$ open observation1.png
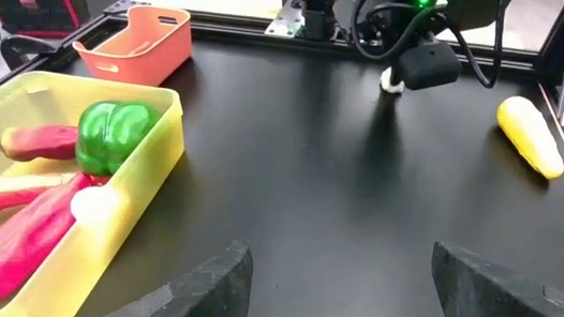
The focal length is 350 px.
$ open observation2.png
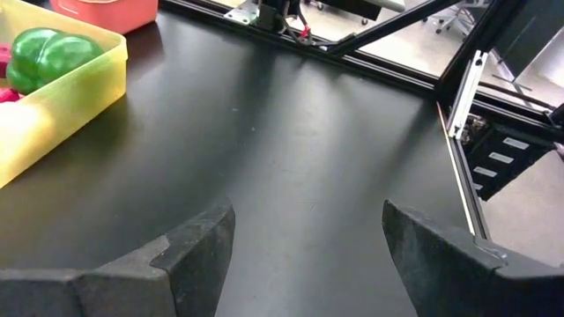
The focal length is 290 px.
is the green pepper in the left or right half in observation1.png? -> left
